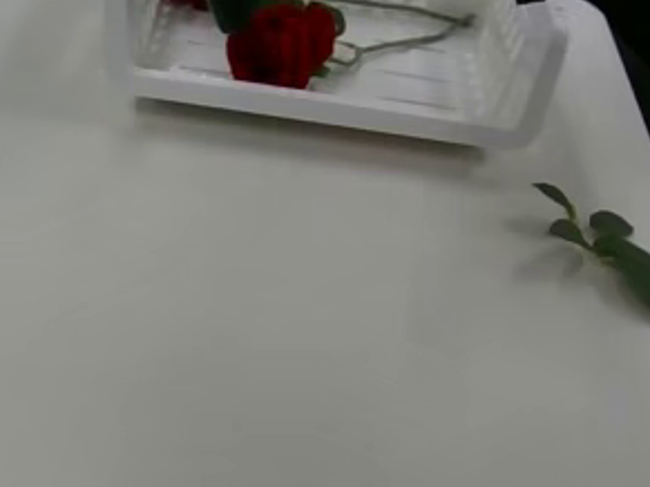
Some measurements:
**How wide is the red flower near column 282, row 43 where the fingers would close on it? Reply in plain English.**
From the image, the width of the red flower near column 282, row 43 is estimated at 0.091 m.

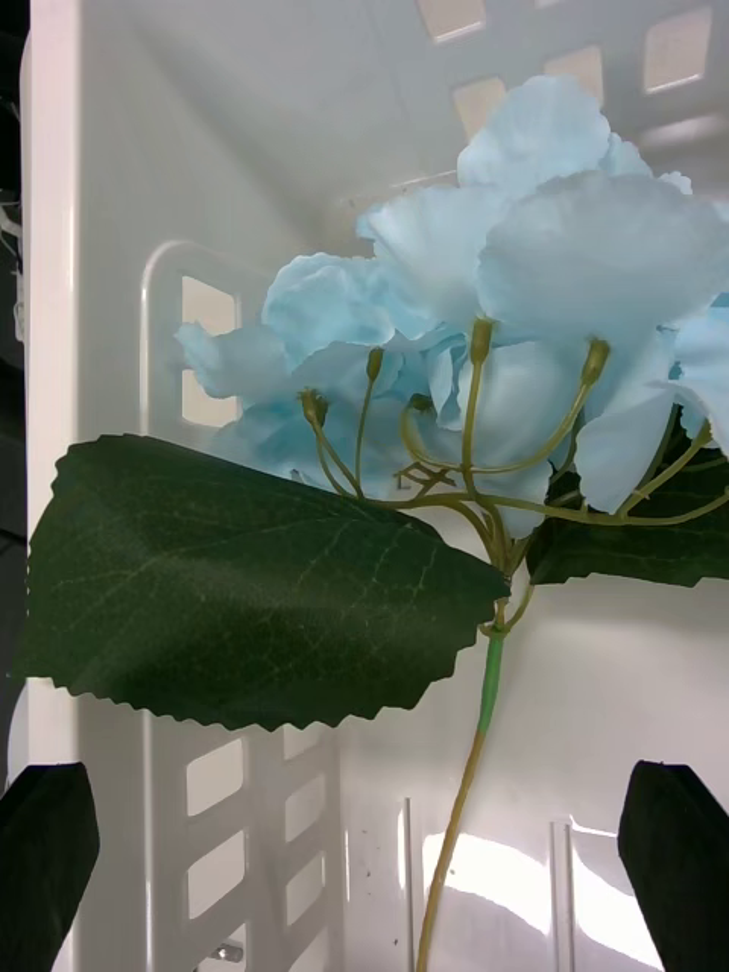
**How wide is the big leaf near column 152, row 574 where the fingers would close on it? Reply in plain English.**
From the image, the width of the big leaf near column 152, row 574 is estimated at 0.050 m.

